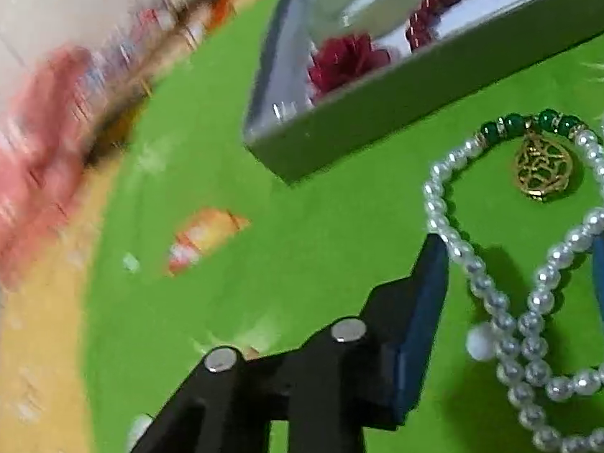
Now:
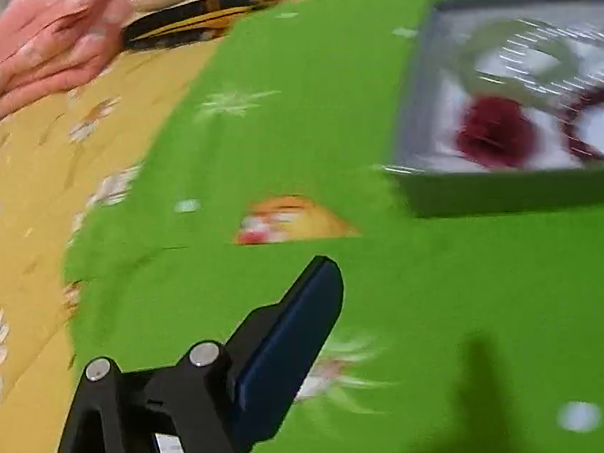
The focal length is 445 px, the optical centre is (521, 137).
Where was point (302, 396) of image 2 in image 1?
hidden
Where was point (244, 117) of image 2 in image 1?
[161, 167]
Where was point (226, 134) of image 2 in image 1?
[147, 188]
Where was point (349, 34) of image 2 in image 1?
[232, 51]
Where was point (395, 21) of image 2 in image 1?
hidden
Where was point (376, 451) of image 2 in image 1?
hidden
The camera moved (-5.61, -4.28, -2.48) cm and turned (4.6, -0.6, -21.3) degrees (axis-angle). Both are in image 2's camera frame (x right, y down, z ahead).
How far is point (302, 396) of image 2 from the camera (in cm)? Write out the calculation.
Match in image 1: hidden, so can't triangulate
Depth by eye: about 14.7 cm
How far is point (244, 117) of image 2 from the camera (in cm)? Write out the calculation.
Match in image 1: (161, 167)
Lens distortion: too large to triangulate
Depth by eye: about 27.5 cm
